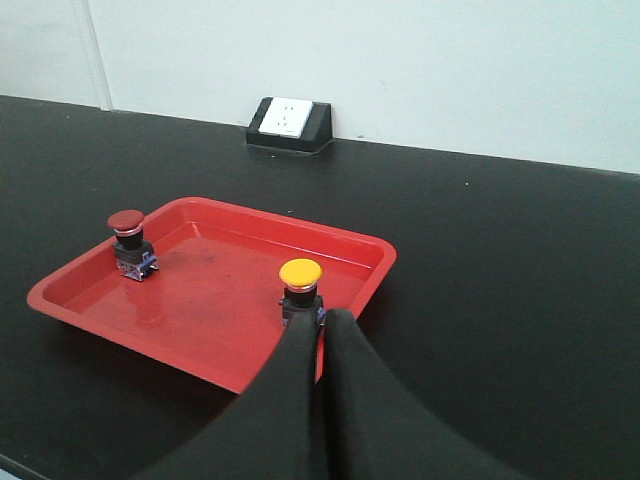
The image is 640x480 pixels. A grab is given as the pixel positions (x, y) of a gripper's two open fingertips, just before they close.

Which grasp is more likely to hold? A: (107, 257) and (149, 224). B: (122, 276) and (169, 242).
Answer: A

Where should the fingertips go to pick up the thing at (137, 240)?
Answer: [[112, 252], [145, 228]]

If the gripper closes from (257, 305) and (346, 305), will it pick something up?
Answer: Yes

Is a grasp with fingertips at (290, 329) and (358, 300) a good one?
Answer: No

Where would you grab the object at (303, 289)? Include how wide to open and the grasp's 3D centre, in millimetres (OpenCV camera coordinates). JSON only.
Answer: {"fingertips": [[262, 292], [343, 297]], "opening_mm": 78, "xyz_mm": [-15, 67, 471]}

